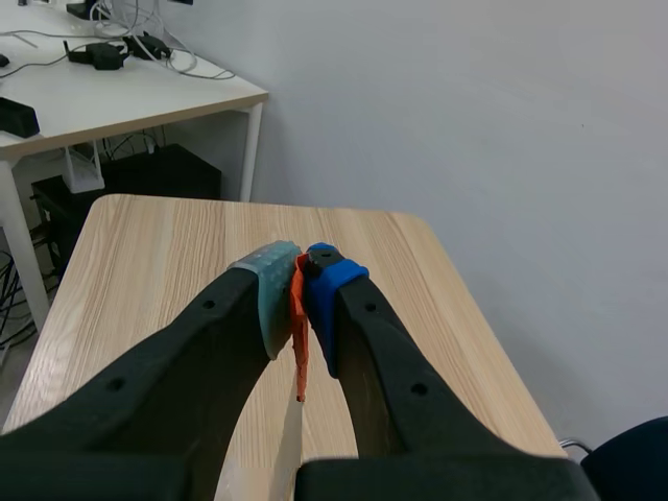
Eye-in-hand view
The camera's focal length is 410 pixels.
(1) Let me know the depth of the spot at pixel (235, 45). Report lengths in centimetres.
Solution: ~115.8 cm
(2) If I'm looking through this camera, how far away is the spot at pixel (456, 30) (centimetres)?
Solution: ~83.1 cm
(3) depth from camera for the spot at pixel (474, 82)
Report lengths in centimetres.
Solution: ~85.7 cm
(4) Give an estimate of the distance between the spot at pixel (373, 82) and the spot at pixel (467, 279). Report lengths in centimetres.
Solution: ~54.8 cm
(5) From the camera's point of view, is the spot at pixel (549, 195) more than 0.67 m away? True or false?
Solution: true
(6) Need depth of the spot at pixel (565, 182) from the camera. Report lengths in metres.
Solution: ~0.841 m
